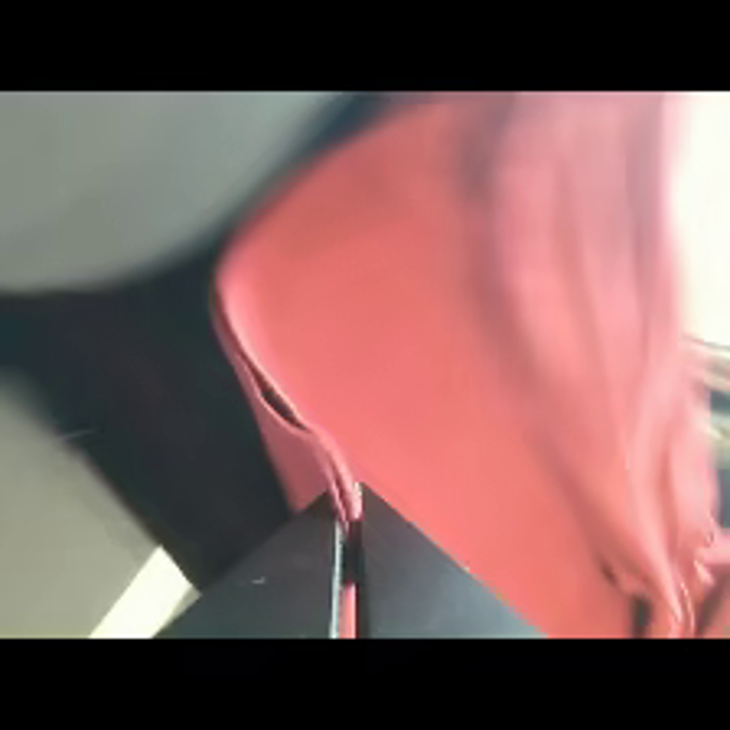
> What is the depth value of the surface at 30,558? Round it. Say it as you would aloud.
Nineteen centimetres
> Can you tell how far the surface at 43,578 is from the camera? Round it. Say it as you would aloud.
Nineteen centimetres
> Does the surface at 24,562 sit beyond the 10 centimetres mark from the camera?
Yes
